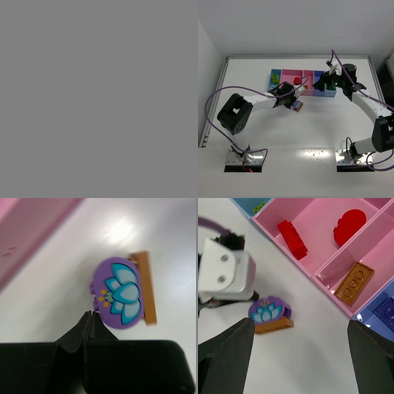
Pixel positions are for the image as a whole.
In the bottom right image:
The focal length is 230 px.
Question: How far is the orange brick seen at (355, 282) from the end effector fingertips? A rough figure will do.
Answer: 8 in

